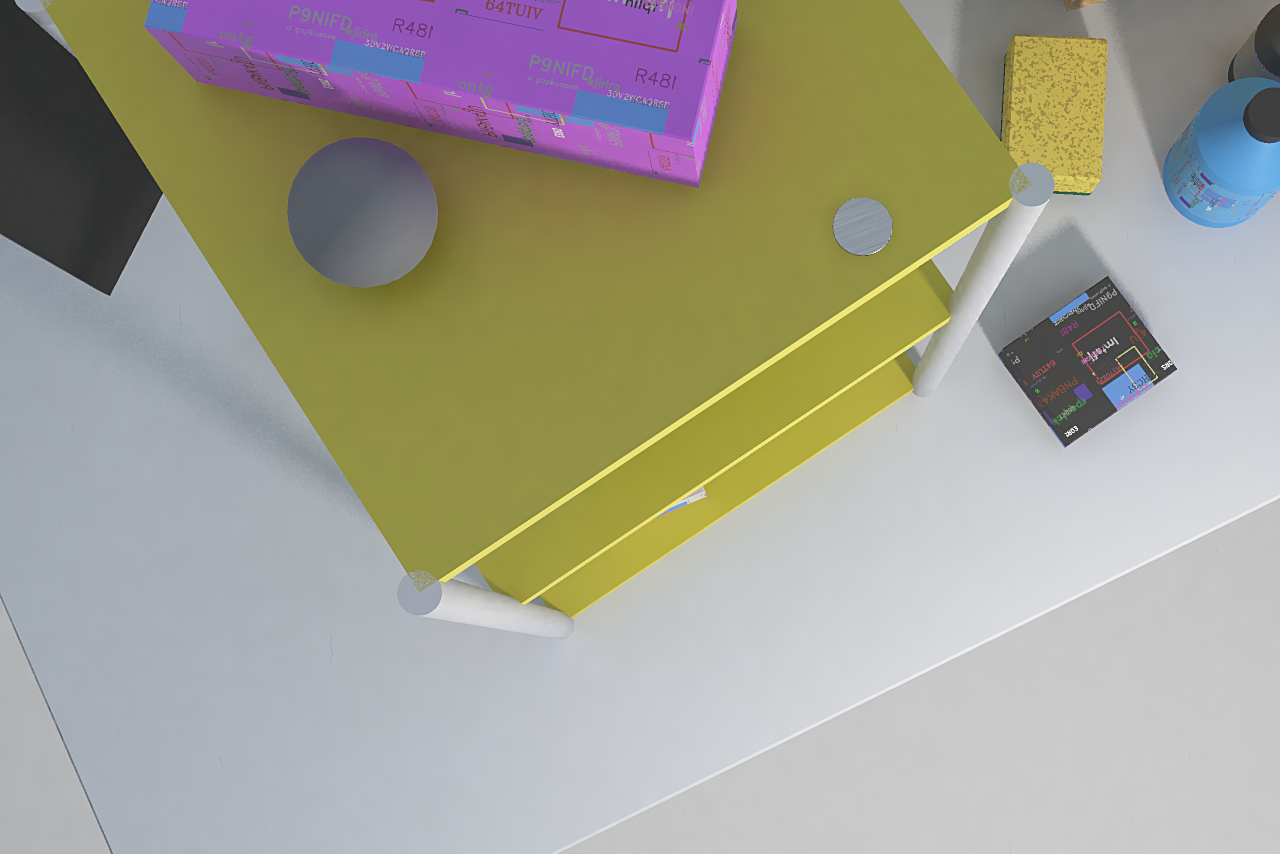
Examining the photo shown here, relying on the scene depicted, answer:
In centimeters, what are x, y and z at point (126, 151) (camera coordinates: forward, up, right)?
(109.7, 15.7, -29.2)

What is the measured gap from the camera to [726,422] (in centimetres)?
99.7

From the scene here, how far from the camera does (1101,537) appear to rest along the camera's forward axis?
4.075 feet

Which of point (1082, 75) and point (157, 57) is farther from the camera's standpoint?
point (1082, 75)

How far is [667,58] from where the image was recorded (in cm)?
69.2

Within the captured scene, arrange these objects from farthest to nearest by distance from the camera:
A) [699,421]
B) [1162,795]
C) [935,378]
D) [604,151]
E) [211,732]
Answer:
[1162,795] > [211,732] > [935,378] > [699,421] > [604,151]

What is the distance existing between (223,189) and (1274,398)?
752mm

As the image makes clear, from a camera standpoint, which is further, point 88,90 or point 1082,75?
point 1082,75

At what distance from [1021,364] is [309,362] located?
603 mm

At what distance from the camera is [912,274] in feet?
3.28

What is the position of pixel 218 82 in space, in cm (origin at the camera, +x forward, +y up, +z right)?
(76.6, 13.7, -16.7)

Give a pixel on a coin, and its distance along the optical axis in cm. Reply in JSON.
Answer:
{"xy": [862, 226], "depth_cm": 74.7}

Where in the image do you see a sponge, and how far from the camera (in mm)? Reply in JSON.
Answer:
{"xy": [1056, 107], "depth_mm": 1239}

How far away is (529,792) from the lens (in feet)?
4.08

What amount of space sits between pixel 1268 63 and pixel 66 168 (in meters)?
0.72

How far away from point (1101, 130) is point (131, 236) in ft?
2.00

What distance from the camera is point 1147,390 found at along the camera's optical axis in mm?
1251

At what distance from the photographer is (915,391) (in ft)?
4.10

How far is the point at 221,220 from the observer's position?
2.513 ft
